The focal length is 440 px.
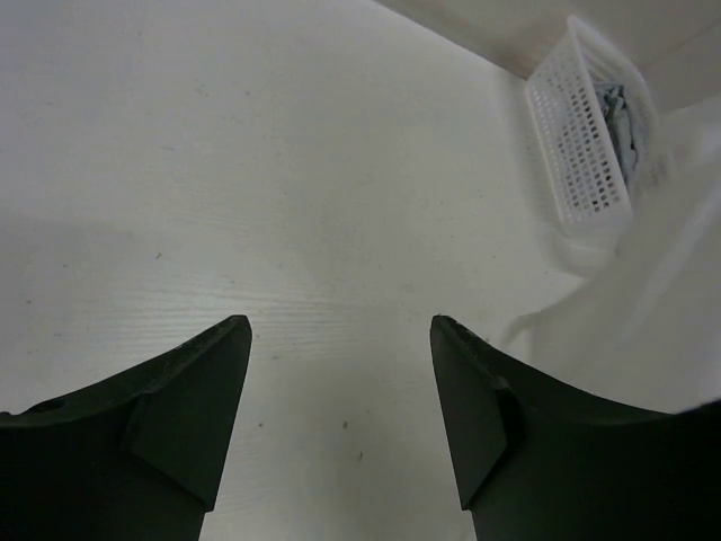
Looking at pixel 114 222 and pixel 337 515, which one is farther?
pixel 337 515

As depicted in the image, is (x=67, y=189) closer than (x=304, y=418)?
Yes

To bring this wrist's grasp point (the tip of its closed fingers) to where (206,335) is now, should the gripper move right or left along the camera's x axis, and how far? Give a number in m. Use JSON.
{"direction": "left", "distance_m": 0.036}

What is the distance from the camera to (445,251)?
1.546 feet

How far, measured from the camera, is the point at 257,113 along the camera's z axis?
1.259 feet

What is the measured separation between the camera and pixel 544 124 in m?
0.660

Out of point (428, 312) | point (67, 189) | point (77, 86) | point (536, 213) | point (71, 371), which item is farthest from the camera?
point (536, 213)

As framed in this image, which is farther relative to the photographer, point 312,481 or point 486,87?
point 486,87

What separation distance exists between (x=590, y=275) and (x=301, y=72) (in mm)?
492

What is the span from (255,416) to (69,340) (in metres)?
0.126

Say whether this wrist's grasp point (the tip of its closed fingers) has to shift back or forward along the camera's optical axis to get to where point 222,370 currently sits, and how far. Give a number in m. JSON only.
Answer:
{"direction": "back", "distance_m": 0.028}

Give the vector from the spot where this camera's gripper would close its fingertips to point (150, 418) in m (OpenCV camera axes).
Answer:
(-0.032, 0.009, -0.070)

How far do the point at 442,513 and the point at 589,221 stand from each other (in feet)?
1.401

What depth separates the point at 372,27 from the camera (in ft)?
1.688

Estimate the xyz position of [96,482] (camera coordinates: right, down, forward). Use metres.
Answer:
(-0.037, 0.030, 0.063)

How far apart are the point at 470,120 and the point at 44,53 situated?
0.463m

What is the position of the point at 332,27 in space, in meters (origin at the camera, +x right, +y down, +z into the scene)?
(-0.021, -0.271, 0.474)

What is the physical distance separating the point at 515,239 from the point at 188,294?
1.346 feet

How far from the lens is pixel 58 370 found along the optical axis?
251mm

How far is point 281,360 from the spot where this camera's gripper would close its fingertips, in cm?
19.2

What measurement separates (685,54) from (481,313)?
62.2cm

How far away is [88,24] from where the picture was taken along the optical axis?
320 millimetres

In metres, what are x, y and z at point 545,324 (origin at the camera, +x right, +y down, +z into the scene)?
(0.239, 0.058, 0.539)

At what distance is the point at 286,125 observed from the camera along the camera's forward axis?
15.66 inches

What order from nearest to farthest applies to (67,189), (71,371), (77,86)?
(71,371), (67,189), (77,86)

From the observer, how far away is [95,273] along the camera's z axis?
276 millimetres

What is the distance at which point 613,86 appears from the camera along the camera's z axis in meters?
0.744
